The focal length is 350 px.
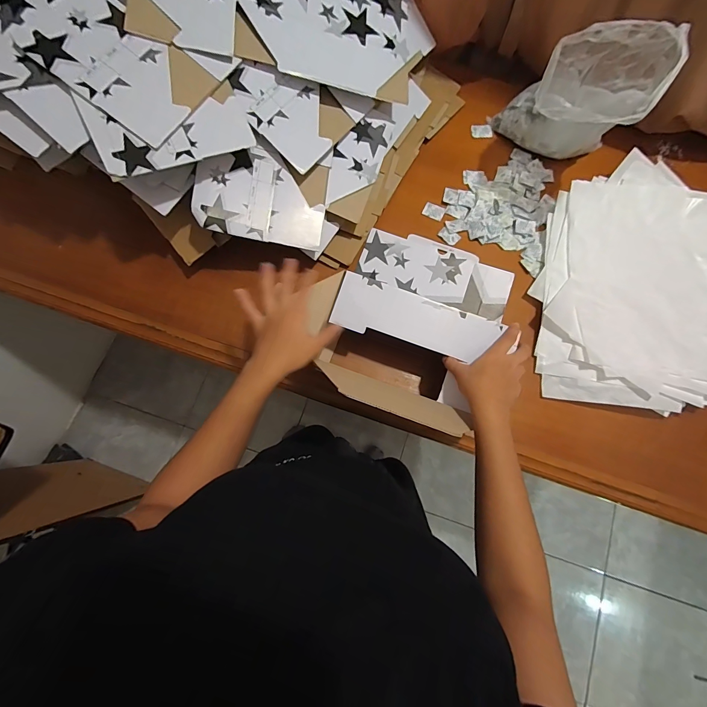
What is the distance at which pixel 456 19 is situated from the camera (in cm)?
68.1

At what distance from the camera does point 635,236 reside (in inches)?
25.32

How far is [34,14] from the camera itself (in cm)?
45.4

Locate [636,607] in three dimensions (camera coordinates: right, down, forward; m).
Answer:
(1.003, 0.898, 1.231)

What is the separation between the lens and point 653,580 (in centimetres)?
124.3

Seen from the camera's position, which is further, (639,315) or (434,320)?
(639,315)

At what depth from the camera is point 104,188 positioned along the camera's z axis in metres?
0.64

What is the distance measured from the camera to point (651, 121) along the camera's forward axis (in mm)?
682

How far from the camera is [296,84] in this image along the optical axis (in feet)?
1.82

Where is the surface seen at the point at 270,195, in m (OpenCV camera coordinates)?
(-0.135, -0.258, 0.568)

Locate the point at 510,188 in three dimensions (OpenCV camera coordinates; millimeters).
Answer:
(309, -326, 686)

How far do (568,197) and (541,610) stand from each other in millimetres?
654

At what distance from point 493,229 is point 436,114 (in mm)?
274

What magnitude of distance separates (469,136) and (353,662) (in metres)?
0.89

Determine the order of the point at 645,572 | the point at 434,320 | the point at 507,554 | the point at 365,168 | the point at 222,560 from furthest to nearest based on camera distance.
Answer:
the point at 645,572 > the point at 365,168 > the point at 434,320 > the point at 222,560 > the point at 507,554

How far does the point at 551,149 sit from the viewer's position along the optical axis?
26.44 inches

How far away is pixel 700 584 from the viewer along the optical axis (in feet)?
4.06

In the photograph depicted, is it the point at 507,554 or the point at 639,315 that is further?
the point at 639,315

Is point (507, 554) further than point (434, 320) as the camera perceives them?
No

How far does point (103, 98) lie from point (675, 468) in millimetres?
1011

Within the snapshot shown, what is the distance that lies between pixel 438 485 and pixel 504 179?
1.02m

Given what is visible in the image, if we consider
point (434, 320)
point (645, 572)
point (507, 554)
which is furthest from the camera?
point (645, 572)

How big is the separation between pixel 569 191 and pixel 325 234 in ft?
1.50
